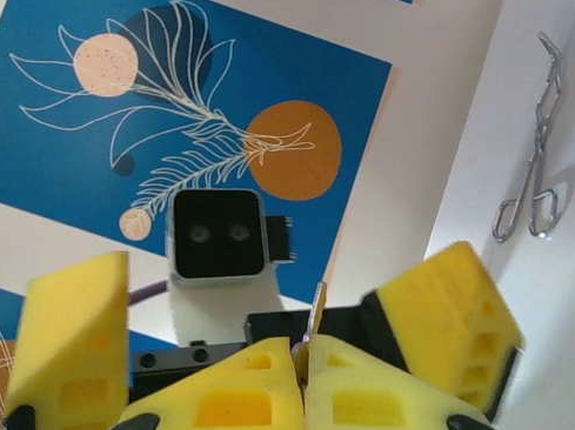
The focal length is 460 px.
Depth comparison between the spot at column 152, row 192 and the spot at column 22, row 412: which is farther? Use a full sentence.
Looking at the spot at column 152, row 192 and the spot at column 22, row 412, the one further back is the spot at column 152, row 192.
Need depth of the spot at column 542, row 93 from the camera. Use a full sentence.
The range from the camera to the spot at column 542, row 93 is 495 mm.
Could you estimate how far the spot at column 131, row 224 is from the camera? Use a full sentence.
The image puts the spot at column 131, row 224 at a depth of 735 mm.
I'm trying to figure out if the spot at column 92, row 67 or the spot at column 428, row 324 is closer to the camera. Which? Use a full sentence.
Between the spot at column 92, row 67 and the spot at column 428, row 324, the one more in the foreground is the spot at column 428, row 324.
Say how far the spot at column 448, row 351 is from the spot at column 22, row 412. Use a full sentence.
In the real scene, the spot at column 448, row 351 and the spot at column 22, row 412 are separated by 115 mm, point to point.
